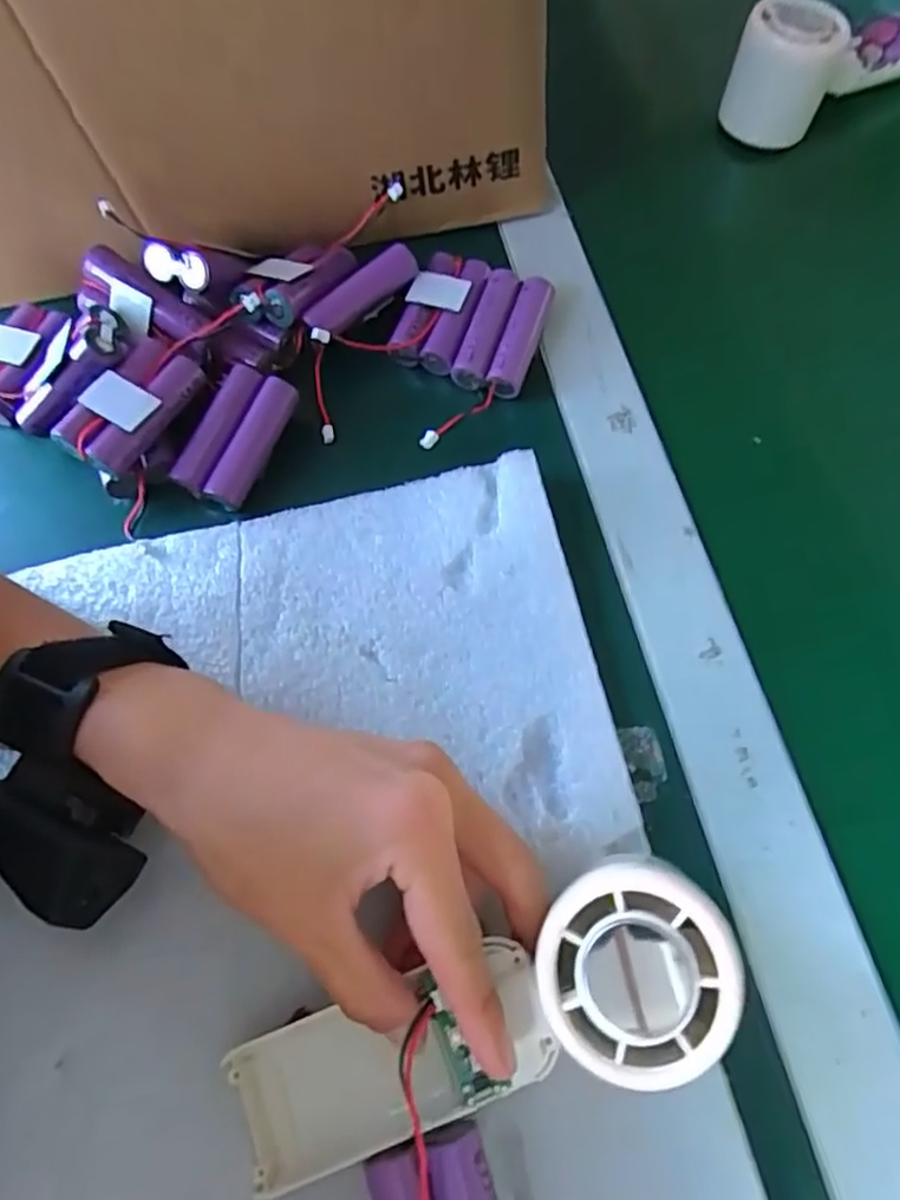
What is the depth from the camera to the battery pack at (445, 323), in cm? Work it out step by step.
Opposite edges: (456, 255), (413, 366)
True span parallel to the image plane ~ 6.2 cm
Span in pixels = sqrt((456 - 413)**2 + (366 - 255)**2) = 119 px
Focal length ~ 700 px
Depth = focal length * true span / span in pixels = 700 * 6.2 / 119 = 36.5 cm
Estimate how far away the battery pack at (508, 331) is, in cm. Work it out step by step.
Opposite edges: (524, 278), (480, 389)
True span parallel to the image plane ~ 6.2 cm
Span in pixels = sqrt((524 - 480)**2 + (389 - 278)**2) = 119 px
Depth = focal length * true span / span in pixels = 700 * 6.2 / 119 = 36.5 cm
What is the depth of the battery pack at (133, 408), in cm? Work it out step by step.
Opposite edges: (182, 353), (89, 462)
True span parallel to the image plane ~ 6.7 cm
Span in pixels = sqrt((182 - 89)**2 + (462 - 353)**2) = 143 px
Depth = focal length * true span / span in pixels = 700 * 6.7 / 143 = 32.8 cm
